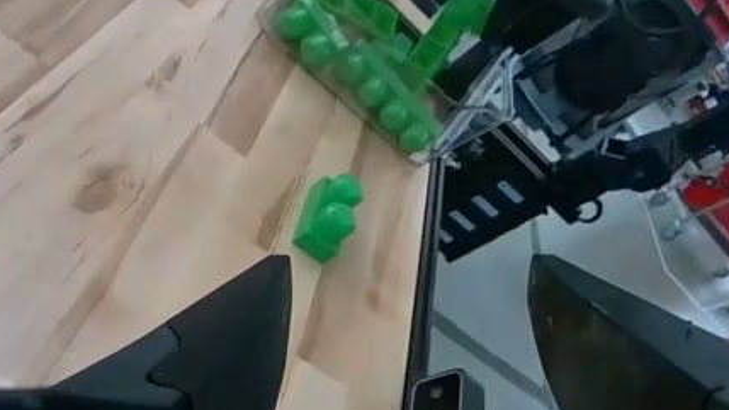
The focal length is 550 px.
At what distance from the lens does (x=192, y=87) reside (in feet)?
1.349

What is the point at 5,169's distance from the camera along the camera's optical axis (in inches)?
11.29

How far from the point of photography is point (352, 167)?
0.503m

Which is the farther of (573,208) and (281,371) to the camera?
(573,208)

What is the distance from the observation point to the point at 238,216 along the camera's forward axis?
1.251ft

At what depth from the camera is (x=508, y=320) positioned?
2.342 m

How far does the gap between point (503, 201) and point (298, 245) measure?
45.9 centimetres

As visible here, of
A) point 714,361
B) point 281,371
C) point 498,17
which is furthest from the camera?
point 498,17

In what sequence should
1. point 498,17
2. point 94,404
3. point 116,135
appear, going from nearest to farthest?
point 94,404, point 116,135, point 498,17

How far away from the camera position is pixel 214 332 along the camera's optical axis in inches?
2.86

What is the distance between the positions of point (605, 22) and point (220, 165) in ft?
6.449

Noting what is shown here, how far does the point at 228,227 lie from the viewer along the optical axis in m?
0.371

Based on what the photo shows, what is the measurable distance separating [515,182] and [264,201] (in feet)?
1.522

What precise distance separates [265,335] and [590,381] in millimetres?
50

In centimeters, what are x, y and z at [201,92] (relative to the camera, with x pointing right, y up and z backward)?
(-12.3, 8.5, -41.4)

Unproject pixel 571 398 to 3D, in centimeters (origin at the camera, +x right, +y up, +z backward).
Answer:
(3.4, -3.1, -9.0)

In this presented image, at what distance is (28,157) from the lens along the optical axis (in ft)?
0.978

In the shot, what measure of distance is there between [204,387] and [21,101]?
31.5 centimetres

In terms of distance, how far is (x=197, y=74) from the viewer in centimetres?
42.3

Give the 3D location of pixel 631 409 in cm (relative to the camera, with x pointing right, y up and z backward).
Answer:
(3.6, -2.7, -7.4)

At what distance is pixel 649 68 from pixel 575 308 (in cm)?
210.2

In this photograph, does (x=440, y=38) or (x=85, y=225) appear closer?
(x=85, y=225)

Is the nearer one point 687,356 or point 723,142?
point 687,356
